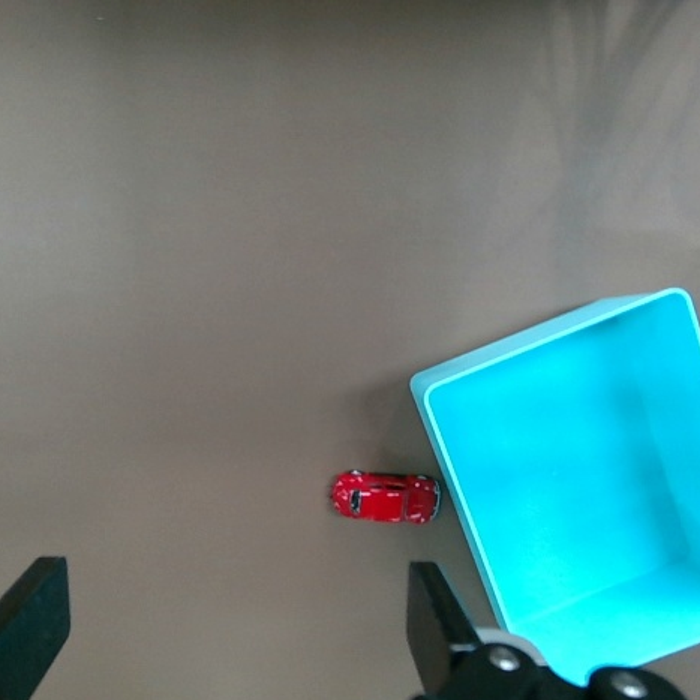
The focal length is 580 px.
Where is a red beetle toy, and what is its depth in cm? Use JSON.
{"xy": [384, 496], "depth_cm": 57.4}
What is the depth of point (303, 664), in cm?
63.3
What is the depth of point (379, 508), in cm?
57.5
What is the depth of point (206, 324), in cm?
57.8
